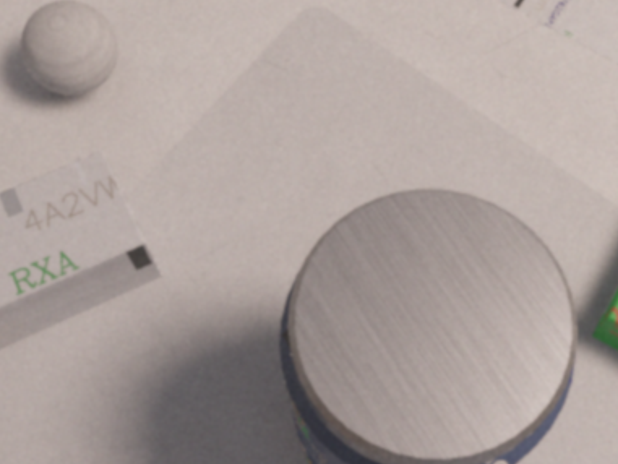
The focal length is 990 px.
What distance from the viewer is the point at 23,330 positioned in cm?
39.7

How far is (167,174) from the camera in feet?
1.414

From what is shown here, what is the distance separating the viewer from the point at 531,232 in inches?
11.03

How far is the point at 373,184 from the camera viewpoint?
1.399ft

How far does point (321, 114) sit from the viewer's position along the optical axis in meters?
0.440

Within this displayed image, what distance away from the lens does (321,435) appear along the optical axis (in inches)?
10.98

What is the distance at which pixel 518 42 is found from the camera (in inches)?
17.77

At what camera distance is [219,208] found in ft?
1.392

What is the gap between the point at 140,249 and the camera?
380 mm
